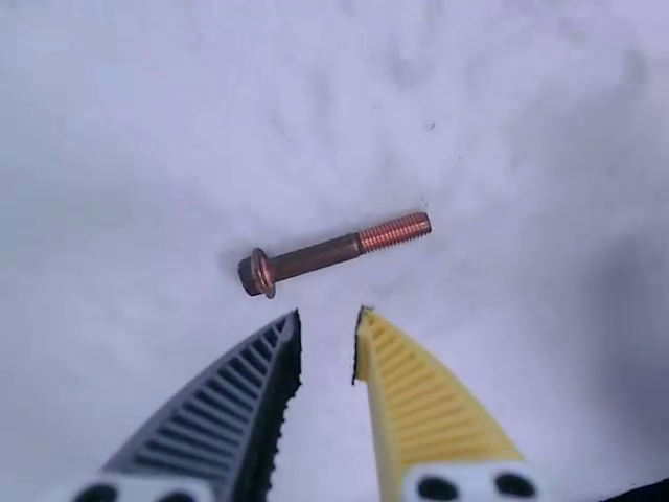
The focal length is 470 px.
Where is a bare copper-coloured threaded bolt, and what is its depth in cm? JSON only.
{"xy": [335, 252], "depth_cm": 18.3}
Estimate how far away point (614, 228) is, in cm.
19.4
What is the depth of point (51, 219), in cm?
18.6
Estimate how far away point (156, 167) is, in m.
0.18
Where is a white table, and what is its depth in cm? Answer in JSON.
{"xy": [125, 126], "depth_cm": 17.0}
